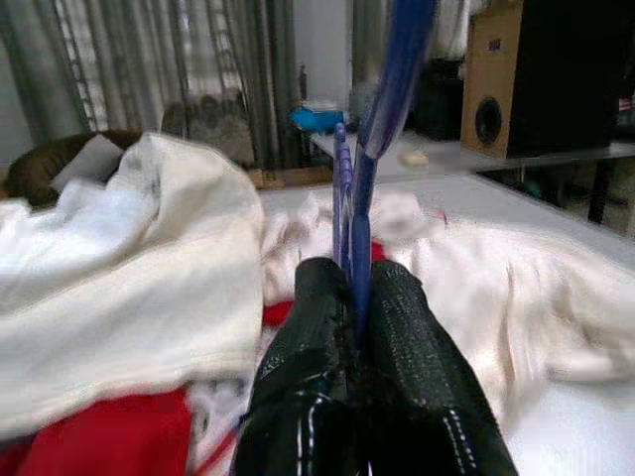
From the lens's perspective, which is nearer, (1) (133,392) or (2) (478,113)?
(1) (133,392)

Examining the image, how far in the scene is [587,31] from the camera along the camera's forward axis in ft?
2.861

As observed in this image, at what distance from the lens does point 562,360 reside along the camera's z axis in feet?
0.932

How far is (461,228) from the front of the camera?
44.1 cm

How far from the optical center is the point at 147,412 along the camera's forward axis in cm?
21.2

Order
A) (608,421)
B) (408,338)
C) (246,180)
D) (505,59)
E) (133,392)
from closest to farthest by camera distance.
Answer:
(408,338)
(133,392)
(608,421)
(246,180)
(505,59)

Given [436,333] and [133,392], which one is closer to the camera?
[436,333]

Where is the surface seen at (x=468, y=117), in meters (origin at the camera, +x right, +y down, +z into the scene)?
(0.420, -0.324, 1.120)

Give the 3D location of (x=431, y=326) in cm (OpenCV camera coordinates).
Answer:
(1.9, 1.6, 6.9)

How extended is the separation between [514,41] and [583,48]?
152 millimetres

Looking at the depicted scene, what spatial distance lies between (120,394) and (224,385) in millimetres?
57

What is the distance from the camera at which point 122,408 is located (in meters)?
0.210

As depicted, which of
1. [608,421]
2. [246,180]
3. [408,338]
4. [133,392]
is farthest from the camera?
[246,180]

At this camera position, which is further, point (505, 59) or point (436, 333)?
point (505, 59)

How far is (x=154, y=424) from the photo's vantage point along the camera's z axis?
0.206m

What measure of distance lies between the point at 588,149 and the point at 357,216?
1.120 m

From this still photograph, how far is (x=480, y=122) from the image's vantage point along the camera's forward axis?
1.057 metres

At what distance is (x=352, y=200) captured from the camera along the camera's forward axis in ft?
0.268

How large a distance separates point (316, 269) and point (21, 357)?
0.708ft

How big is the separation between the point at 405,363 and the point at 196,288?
235mm

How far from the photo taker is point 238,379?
0.249 m

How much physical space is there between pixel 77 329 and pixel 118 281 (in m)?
0.036

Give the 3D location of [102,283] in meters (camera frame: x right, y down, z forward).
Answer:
(-0.135, 0.031, 0.252)
